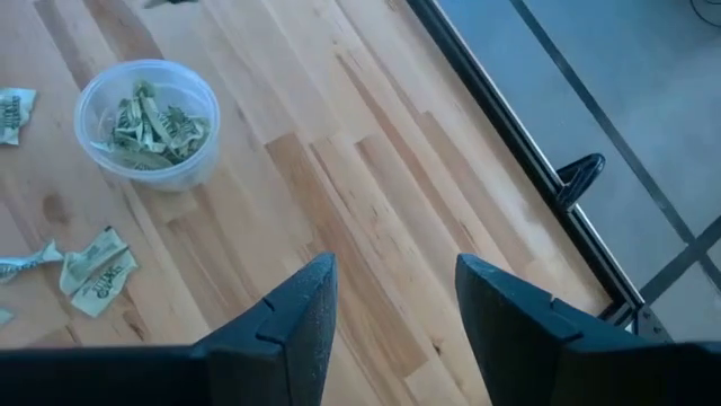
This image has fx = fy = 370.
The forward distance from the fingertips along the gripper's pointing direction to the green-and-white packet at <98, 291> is 0.18 metres.
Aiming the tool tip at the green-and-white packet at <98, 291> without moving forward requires 0.25 metres to the left and 0.13 metres down.
